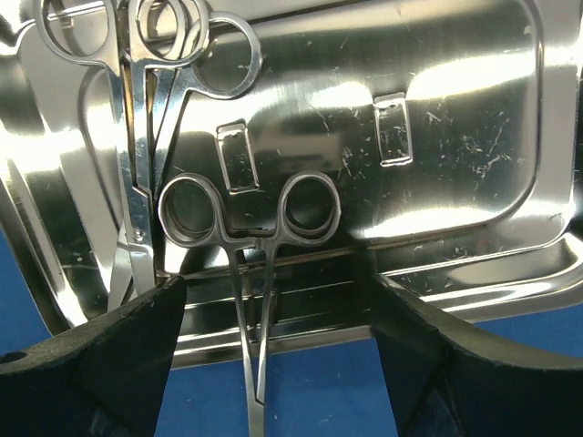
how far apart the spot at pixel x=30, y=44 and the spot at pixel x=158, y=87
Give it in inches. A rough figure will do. 2 inches
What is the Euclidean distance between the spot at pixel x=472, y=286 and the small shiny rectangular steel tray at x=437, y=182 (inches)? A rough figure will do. 2 inches
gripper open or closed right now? Open, fingers apart
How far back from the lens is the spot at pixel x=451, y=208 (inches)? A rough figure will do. 6 inches
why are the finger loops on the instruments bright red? They're not, they're silver metal
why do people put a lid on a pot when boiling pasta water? The lid traps heat so the water boils sooner.
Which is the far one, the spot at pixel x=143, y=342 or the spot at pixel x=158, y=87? The spot at pixel x=158, y=87
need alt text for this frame Scissor-handled metal instruments in and across a shiny metal tray on a blue surface, seen from a gripper camera.
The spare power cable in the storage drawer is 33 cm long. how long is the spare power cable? The spare power cable is 33 cm long.
